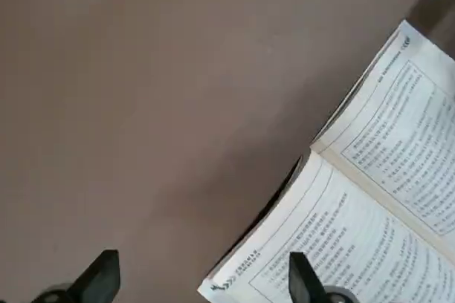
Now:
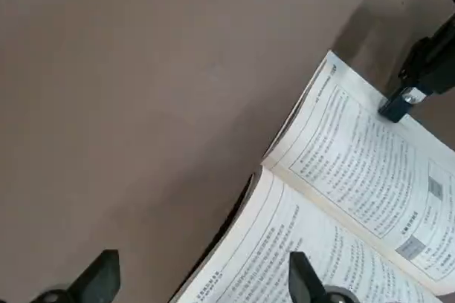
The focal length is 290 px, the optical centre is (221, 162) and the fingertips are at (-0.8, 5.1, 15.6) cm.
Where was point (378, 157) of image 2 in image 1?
[450, 145]
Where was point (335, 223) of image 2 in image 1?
[387, 215]
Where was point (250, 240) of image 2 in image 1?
[290, 224]
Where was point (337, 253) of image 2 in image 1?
[385, 246]
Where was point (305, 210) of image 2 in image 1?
[353, 198]
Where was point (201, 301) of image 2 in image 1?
[238, 275]
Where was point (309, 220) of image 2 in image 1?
[357, 209]
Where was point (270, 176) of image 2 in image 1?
[318, 160]
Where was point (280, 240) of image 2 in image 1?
[322, 227]
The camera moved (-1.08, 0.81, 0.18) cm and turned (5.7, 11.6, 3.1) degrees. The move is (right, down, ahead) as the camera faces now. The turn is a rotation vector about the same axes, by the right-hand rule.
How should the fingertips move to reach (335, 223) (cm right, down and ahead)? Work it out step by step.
Same point in image 1: (387, 215)
Lens distortion: small
Corrected for the turn = (387, 215) rotated by (-5.7, -11.6, -3.1) degrees = (322, 232)
Parallax in x = 322 - 335 = -13 px
Pixels from centre = 322 - 221 = 101 px
Depth = (focal length * move right - pixels from centre * move ahead) / parallax = (290 * (-1.08) - 101 * 0.18) / (-13) = (-313.2 - 18.18) / (-13) = -331.38 / (-13) = 25.5 cm
Right of the camera ~ 10.1 cm
Down from the camera ~ 5.5 cm
From the fingertips = (right, down, depth) - fingertips = (10.1, 5.5, 25.5) - (-0.8, 5.1, 15.6) = (10.9, 0.4, 9.9) cm
Between the fingers? no
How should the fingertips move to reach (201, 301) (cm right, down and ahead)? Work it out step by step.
Same point in image 1: (238, 275)
Lens distortion: small
Corrected for the turn = (238, 275) rotated by (-5.7, -11.6, -3.1) degrees = (186, 311)
Parallax in x = 186 - 201 = -15 px
Pixels from centre = 186 - 221 = -35 px
Depth = (focal length * move right - pixels from centre * move ahead) / parallax = (290 * (-1.08) - (-35) * 0.18) / (-15) = (-313.2 - (-6.3)) / (-15) = -306.9 / (-15) = 20.5 cm
Right of the camera = (x - centre x) * depth / focal length = (201 - 221) * 20.5 / 290 = -1.4 cm
Down from the camera = (y - centre y) * depth / focal length = (301 - 162) * 20.5 / 290 = 9.8 cm
From the fingertips = (right, down, depth) - fingertips = (-1.4, 9.8, 20.5) - (-0.8, 5.1, 15.6) = (-0.6, 4.7, 4.9) cm
Between the fingers? no
